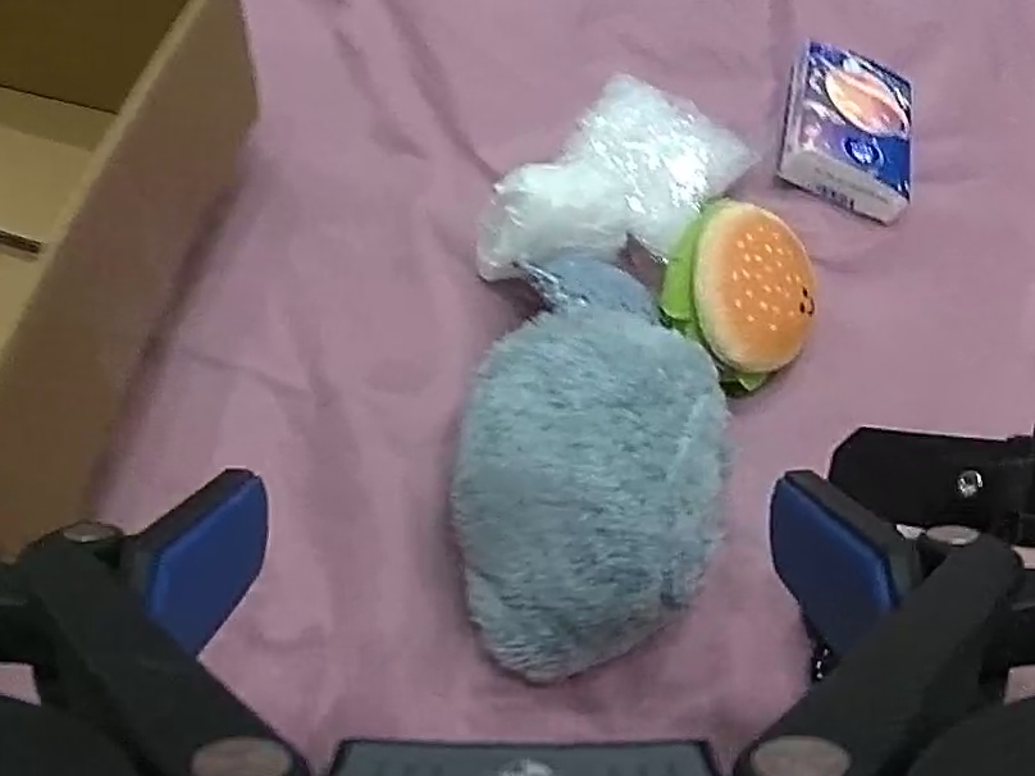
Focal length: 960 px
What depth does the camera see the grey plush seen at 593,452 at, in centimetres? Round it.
It's 21cm away.
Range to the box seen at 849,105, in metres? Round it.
0.36m, roughly.
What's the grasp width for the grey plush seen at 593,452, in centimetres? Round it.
7cm or so.
